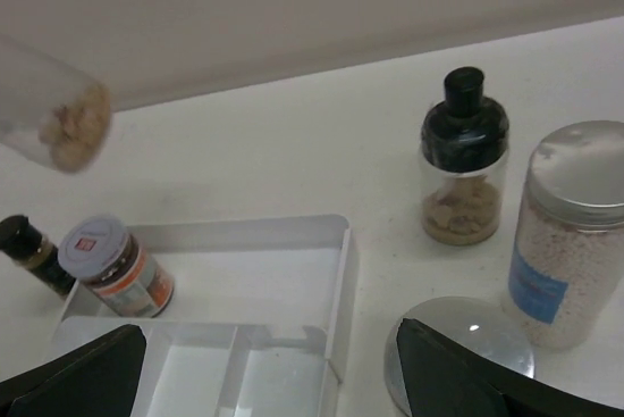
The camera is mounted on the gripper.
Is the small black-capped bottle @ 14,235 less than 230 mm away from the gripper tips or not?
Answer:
no
